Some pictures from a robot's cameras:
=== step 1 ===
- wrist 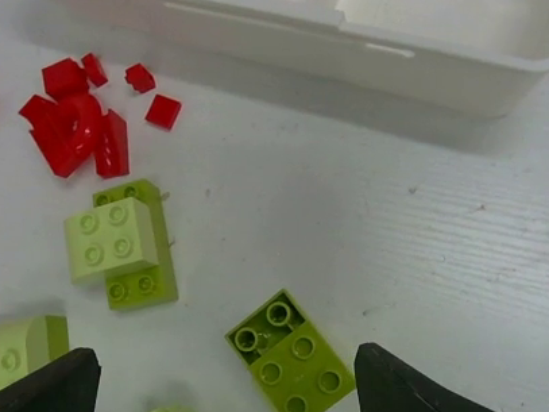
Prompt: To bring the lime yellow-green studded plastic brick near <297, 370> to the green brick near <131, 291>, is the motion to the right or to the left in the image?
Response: Left

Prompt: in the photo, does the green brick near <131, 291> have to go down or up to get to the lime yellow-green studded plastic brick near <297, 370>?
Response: Down

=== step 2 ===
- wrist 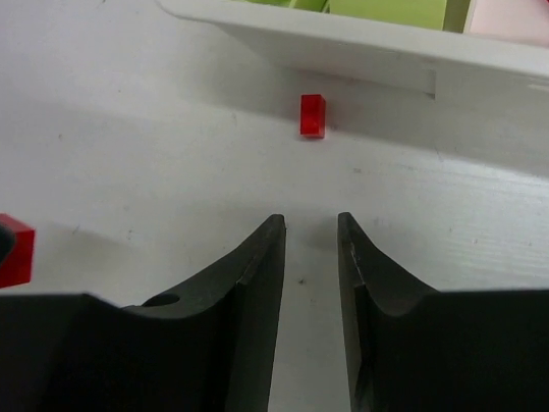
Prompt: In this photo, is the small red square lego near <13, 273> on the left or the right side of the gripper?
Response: Left

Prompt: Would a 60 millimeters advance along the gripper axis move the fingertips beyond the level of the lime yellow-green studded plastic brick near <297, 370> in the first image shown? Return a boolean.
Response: True

